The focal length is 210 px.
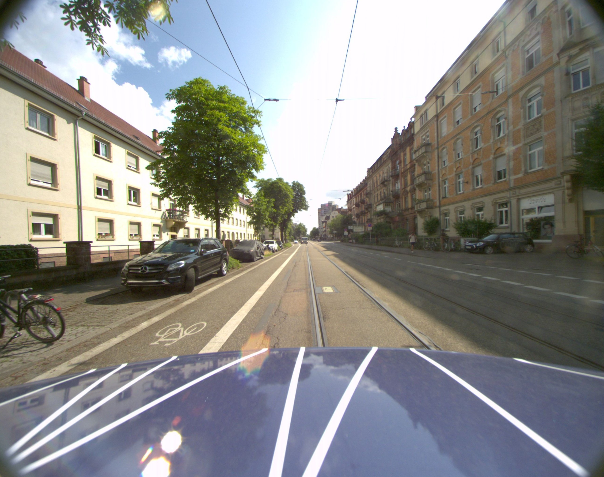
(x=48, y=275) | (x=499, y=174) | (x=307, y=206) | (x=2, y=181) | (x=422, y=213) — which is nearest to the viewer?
(x=48, y=275)

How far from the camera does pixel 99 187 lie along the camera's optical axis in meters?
15.6

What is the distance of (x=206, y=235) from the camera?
105ft

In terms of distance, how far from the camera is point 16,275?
6916mm

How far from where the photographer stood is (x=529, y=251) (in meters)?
14.2

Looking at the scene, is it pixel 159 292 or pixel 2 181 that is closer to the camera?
pixel 159 292

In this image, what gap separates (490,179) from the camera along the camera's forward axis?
19.7 meters

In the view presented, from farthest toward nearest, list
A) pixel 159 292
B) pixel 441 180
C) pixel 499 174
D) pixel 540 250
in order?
1. pixel 441 180
2. pixel 499 174
3. pixel 540 250
4. pixel 159 292

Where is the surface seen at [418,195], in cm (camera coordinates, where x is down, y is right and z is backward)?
(-641, 1759, -3219)

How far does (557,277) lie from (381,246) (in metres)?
21.3

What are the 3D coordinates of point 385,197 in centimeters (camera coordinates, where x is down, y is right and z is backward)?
(-866, 1782, -4564)

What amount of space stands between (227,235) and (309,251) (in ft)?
65.0

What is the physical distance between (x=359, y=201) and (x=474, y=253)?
54989mm

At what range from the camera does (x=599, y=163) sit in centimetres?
946

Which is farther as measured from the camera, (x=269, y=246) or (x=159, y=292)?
(x=269, y=246)

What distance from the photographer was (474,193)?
21.6m

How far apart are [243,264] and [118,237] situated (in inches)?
414

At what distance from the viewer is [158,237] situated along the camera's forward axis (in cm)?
2183

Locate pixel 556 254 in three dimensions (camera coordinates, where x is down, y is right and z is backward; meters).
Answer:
(1.03, 15.73, -13.11)

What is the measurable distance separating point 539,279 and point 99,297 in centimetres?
1454

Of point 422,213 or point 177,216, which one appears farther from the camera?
point 422,213

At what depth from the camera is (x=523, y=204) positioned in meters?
16.8

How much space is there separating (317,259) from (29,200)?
661 inches
